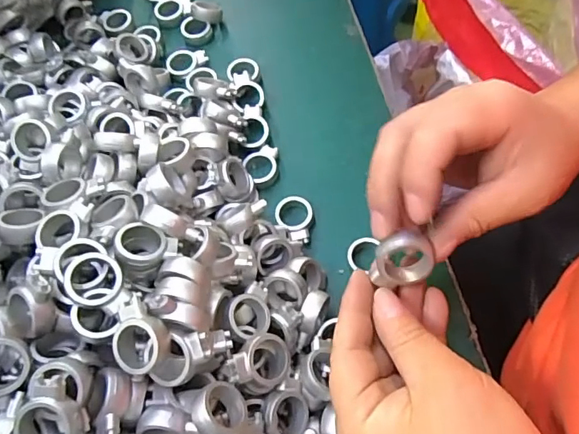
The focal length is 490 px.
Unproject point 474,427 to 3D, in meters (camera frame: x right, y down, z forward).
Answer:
(0.068, 0.078, 0.181)

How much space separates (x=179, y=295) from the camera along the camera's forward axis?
0.239 m

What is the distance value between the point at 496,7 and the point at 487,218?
0.439 meters

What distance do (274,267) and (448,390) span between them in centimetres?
15.2

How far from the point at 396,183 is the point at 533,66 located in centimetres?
43.0

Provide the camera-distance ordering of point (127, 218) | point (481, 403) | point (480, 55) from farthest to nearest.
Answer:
point (480, 55)
point (127, 218)
point (481, 403)

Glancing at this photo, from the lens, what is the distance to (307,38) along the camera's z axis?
1.355 ft

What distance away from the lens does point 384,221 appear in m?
0.223

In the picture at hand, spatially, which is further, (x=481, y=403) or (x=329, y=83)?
(x=329, y=83)

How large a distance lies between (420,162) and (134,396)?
171 mm

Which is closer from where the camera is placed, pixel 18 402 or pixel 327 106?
pixel 18 402

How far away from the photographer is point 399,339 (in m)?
0.215

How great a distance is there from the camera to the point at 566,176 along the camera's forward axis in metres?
0.236

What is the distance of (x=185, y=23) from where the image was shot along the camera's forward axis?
42.1cm

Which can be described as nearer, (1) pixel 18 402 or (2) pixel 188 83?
(1) pixel 18 402

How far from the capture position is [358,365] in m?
0.209

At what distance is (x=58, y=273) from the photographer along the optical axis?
0.787ft

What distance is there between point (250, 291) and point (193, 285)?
43 millimetres

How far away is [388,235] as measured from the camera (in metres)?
0.225

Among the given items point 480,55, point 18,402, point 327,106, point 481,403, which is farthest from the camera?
point 480,55

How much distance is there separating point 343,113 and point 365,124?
0.070 ft

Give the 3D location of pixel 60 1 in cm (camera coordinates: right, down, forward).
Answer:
(-19.8, -18.7, 42.7)

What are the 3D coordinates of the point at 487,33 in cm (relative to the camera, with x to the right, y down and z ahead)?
(23.3, -21.6, 57.7)
